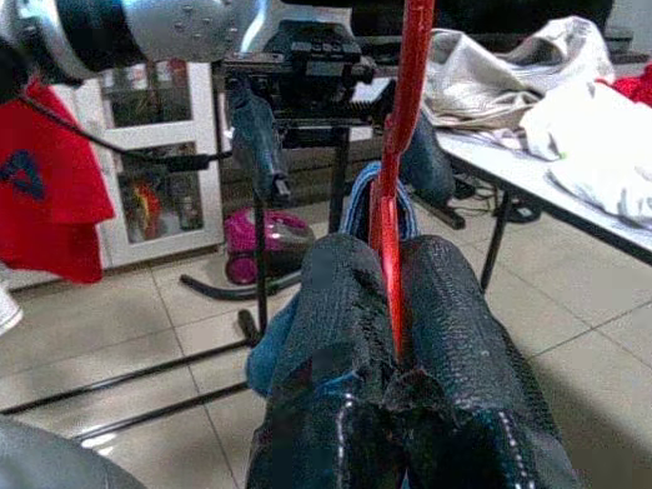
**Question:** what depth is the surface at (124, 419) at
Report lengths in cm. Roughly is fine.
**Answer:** I'd estimate 110 cm.

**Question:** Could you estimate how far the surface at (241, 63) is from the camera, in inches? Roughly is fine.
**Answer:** About 9 in.

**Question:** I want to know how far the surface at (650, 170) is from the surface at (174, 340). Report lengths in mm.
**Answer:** That's roughly 1122 mm.

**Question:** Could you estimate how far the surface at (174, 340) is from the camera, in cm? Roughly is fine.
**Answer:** Estimated at 131 cm.

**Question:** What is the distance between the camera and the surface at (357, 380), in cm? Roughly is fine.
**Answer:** Roughly 6 cm from the viewpoint.

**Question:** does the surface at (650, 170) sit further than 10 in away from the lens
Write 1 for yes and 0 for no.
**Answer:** 1

